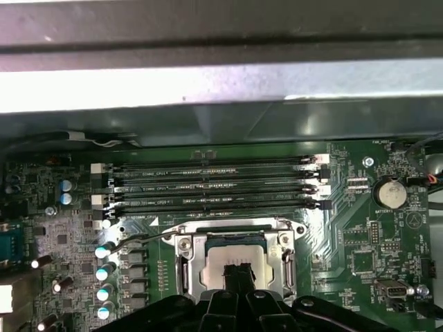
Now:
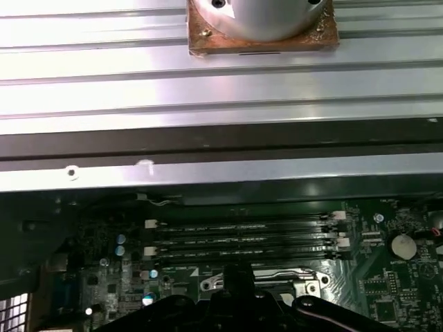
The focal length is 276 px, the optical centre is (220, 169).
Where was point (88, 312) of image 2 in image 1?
[34, 264]
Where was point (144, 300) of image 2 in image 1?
[97, 251]
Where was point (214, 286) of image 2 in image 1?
[177, 237]
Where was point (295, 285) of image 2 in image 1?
[267, 235]
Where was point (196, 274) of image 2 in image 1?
[156, 223]
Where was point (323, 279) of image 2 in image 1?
[298, 229]
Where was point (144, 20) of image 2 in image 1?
out of view
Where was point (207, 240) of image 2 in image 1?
[168, 186]
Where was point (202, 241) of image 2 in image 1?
[162, 187]
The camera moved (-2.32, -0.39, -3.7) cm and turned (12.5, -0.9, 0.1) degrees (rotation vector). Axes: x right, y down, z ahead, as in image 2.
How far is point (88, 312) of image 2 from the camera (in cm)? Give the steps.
Same point in image 1: (34, 264)
Lens distortion: small
Without the rotation = (34, 264) rotated by (-12.5, 0.9, -0.1) degrees = (21, 337)
Shift in x = 21 − 88 = -67 px
Pixels from centre = 21 − 220 = -199 px
Depth = (focal length × move right − pixels from centre × move ahead) / shift = (276 × (-2.32) − (-199) × (-3.7)) / (-67) = (-640.32 − 736.3) / (-67) = -1376.62 / (-67) = 20.5 cm
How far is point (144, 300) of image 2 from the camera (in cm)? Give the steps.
Same point in image 1: (97, 251)
Lens distortion: small
Without the rotation = (97, 251) rotated by (-12.5, 0.9, -0.1) degrees = (91, 322)
Shift in x = 91 − 144 = -53 px
Pixels from centre = 91 − 220 = -129 px
Depth = (focal length × move right − pixels from centre × move ahead) / shift = (276 × (-2.32) − (-129) × (-3.7)) / (-53) = (-640.32 − 477.3) / (-53) = -1117.62 / (-53) = 21.1 cm
